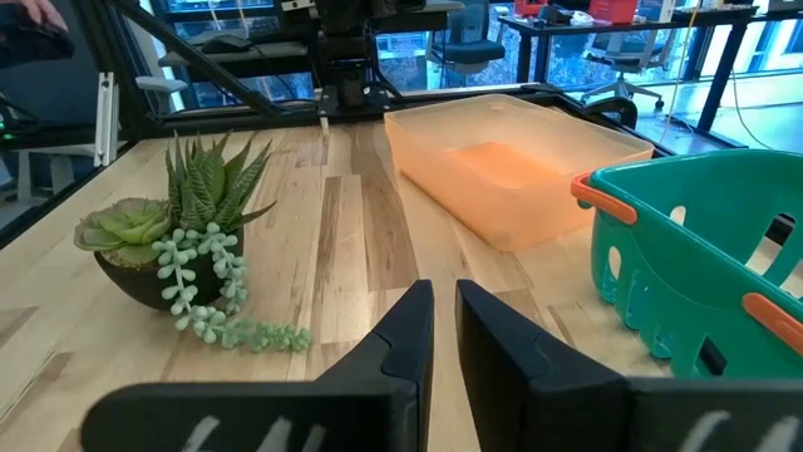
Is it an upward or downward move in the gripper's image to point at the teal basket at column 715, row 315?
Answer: down
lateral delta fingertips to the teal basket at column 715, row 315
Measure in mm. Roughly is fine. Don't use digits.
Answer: one hundred thirty-three millimetres to the right
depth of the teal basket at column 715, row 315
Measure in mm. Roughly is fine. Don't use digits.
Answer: one hundred eighty-eight millimetres
